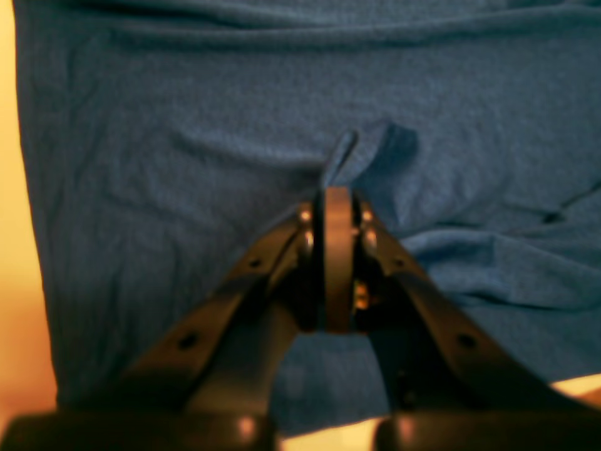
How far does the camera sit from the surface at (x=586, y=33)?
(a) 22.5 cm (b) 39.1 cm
a
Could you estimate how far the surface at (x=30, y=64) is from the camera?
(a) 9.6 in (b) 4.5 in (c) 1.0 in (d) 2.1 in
a
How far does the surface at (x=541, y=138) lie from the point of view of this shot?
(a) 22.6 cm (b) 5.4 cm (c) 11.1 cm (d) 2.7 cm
a
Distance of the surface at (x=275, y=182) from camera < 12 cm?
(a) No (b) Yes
a
